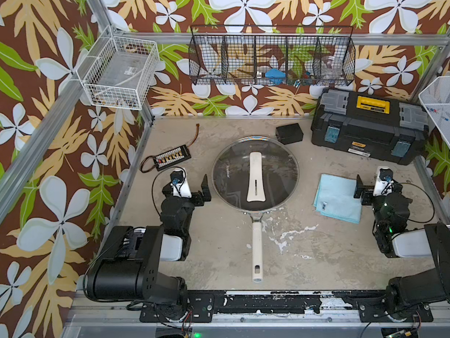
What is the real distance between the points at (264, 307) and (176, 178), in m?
0.444
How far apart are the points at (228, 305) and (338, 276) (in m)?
0.336
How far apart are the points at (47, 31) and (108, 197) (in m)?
0.550
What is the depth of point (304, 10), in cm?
88.9
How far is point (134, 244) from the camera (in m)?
0.516
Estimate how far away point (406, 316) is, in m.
0.689
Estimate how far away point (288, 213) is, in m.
0.942
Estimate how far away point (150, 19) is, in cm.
91.6
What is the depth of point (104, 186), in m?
0.923
